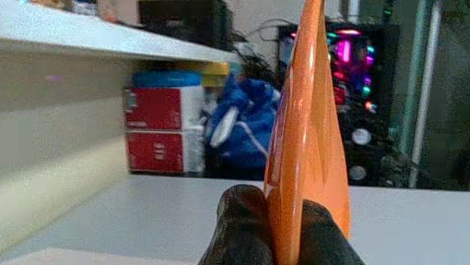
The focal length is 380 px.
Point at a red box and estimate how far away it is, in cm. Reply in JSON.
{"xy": [153, 108], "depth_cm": 89.0}
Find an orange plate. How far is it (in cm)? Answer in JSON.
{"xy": [322, 178], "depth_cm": 17.4}
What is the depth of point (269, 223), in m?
0.074
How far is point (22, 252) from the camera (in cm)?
51.6
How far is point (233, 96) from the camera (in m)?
0.939
